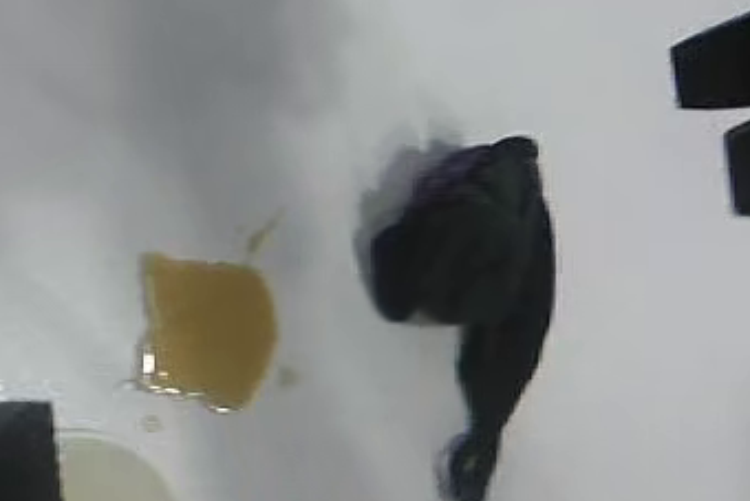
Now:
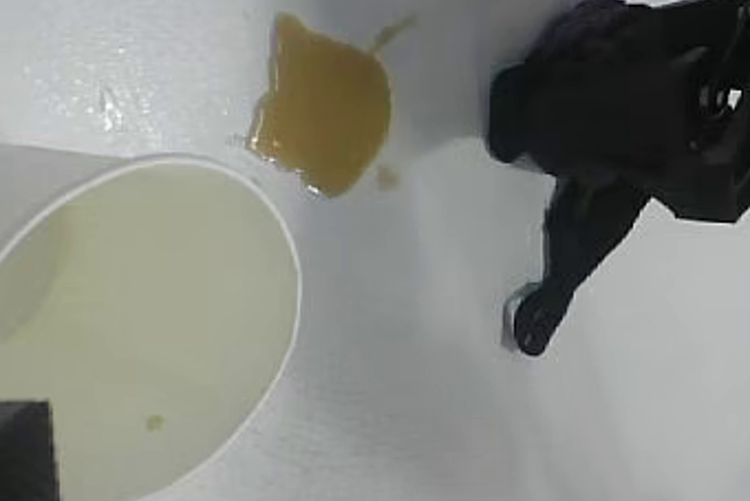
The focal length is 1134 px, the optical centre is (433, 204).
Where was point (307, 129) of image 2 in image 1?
[195, 352]
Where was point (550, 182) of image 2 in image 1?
[452, 332]
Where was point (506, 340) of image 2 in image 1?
[445, 500]
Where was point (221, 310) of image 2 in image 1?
out of view
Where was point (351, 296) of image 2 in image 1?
[280, 500]
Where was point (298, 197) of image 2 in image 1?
[202, 419]
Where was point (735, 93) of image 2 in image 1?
moved
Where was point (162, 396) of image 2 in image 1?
out of view
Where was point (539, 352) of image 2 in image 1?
out of view
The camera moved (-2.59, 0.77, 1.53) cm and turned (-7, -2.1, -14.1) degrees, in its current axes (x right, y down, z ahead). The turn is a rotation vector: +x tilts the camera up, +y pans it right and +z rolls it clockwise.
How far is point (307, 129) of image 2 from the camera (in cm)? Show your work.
Match in image 1: (195, 352)
Lens distortion: small
With the camera's turn undone = (195, 352) rotated by (7, 2.1, 14.1) degrees = (227, 157)
Shift in x = 227 − 307 = -80 px
Pixels from centre = 227 − 433 = -206 px
Depth = (focal length × move right − pixels from centre × move ahead) ÷ shift = (1134 × (-2.59) − (-206) × 1.53) ÷ (-80) = (-2937.06 − (-315.18)) ÷ (-80) = -2621.88 ÷ (-80) = 32.8 cm
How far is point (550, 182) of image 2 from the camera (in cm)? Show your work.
Match in image 1: (452, 332)
Lens distortion: small
With the camera's turn undone = (452, 332) rotated by (7, 2.1, 14.1) degrees = (478, 200)
Shift in x = 478 − 550 = -72 px
Pixels from centre = 478 − 433 = 45 px
Depth = (focal length × move right − pixels from centre × move ahead) ÷ shift = (1134 × (-2.59) − 45 × 1.53) ÷ (-72) = (-2937.06 − 68.85) ÷ (-72) = -3005.91 ÷ (-72) = 41.7 cm
